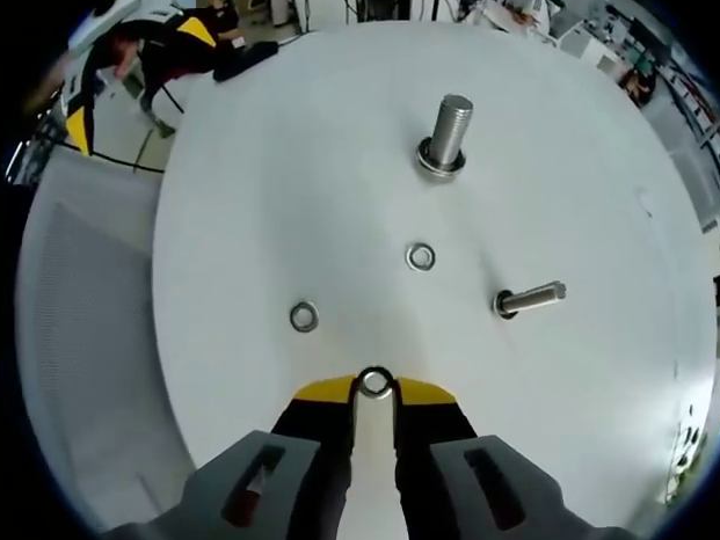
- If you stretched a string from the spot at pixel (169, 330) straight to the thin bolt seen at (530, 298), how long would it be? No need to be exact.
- 25 cm
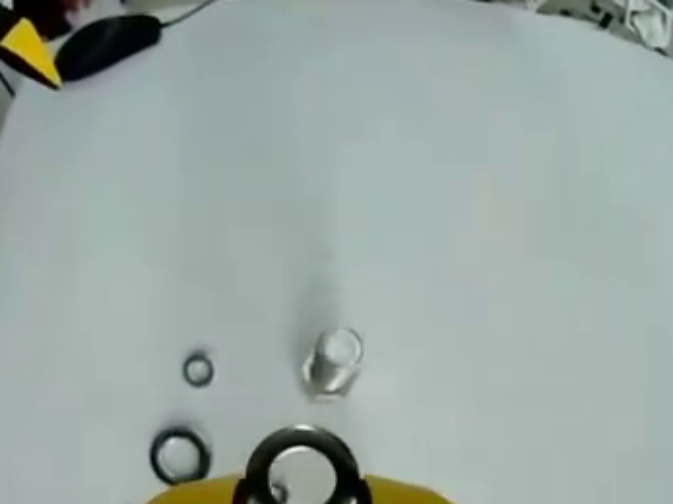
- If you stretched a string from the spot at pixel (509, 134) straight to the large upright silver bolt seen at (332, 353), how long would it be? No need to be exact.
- 26 cm
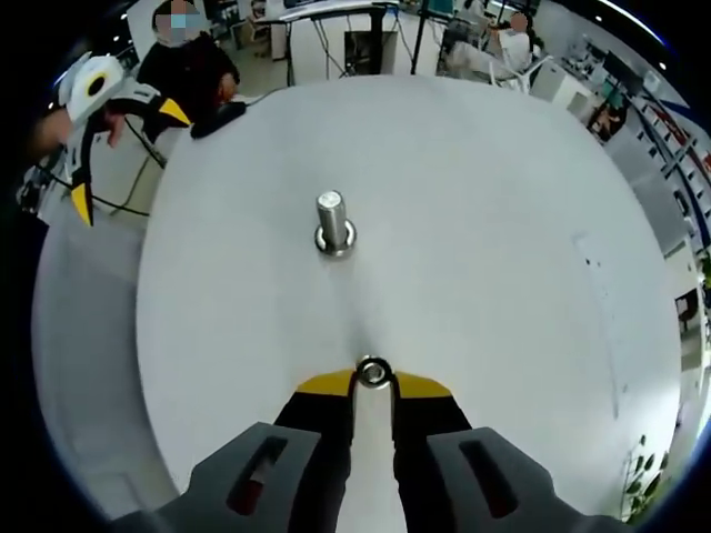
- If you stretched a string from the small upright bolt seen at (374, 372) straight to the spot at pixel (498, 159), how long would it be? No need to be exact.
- 33 cm
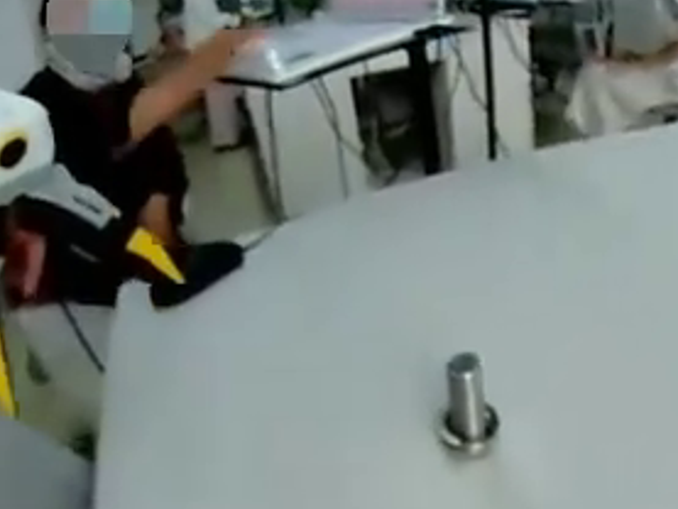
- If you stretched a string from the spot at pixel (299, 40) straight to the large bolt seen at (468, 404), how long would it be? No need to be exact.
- 64 cm
